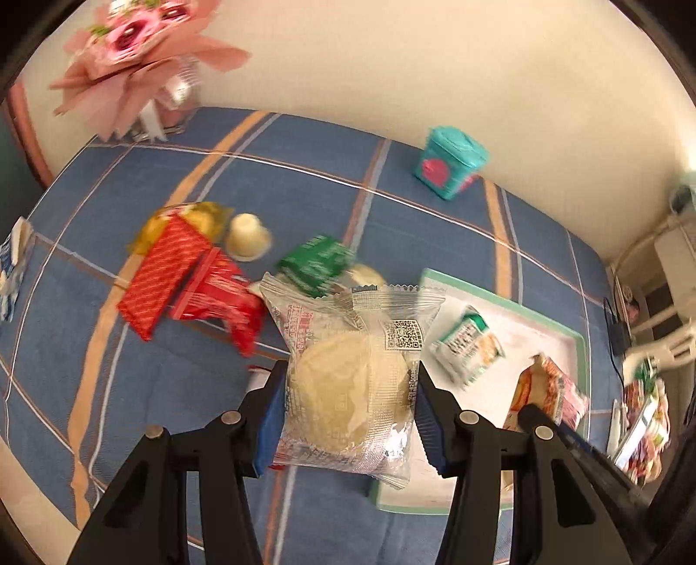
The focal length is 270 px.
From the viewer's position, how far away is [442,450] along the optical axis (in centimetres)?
6.6

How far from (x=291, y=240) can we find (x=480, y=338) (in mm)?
221

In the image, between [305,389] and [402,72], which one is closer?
[305,389]

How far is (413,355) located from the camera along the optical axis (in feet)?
0.354

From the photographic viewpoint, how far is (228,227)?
268mm

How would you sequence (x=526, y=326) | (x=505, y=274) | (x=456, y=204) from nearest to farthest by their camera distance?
(x=526, y=326), (x=505, y=274), (x=456, y=204)

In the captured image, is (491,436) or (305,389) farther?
(305,389)

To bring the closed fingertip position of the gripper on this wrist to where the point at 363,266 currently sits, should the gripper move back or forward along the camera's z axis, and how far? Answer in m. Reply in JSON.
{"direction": "forward", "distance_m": 0.109}

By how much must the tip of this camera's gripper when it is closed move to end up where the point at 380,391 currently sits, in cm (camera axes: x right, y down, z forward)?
(1.4, 0.2, -2.9)

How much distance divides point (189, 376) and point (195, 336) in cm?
3.8

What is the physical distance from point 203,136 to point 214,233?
0.239 metres

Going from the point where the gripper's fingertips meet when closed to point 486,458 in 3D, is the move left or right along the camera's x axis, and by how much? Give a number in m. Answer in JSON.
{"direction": "right", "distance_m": 0.038}

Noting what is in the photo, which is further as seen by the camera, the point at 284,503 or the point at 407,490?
the point at 407,490

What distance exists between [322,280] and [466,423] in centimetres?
16.6

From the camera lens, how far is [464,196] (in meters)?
0.373

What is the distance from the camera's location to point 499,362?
26.7 cm

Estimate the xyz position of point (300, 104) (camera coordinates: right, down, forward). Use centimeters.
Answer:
(-8.6, -36.1, 39.5)

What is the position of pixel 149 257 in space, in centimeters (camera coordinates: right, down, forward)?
(-19.2, -4.0, 20.7)

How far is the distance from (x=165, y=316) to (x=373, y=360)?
219mm

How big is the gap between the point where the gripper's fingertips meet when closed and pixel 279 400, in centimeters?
4.8

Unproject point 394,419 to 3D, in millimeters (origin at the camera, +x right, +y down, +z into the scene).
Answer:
(20, 50, 102)

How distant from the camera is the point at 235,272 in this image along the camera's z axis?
8.24 inches

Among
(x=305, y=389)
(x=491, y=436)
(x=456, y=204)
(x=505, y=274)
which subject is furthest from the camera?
(x=456, y=204)

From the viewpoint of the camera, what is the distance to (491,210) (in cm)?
37.4

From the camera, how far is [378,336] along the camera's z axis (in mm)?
108

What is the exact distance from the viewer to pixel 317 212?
0.298 metres

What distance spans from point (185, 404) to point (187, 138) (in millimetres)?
399
